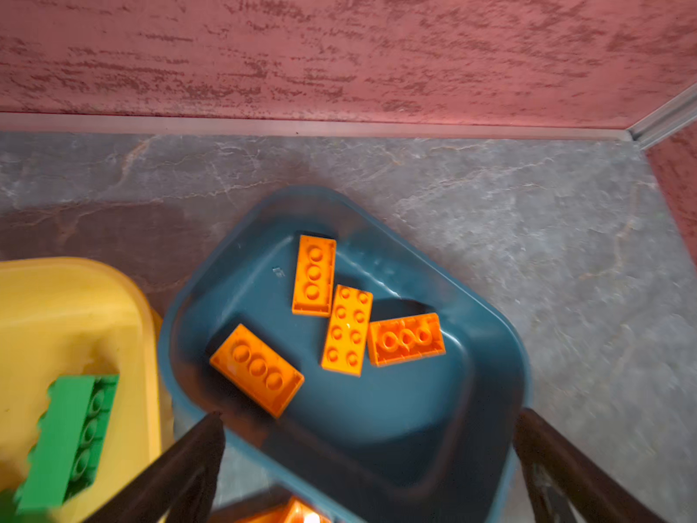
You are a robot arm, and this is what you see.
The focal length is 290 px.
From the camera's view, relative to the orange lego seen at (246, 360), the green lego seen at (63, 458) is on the left.
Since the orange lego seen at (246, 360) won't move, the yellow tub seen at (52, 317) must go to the right in the image to meet it.
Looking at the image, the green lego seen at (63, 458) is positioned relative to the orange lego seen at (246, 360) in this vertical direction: down.
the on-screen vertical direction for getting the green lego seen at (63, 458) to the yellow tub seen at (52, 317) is up
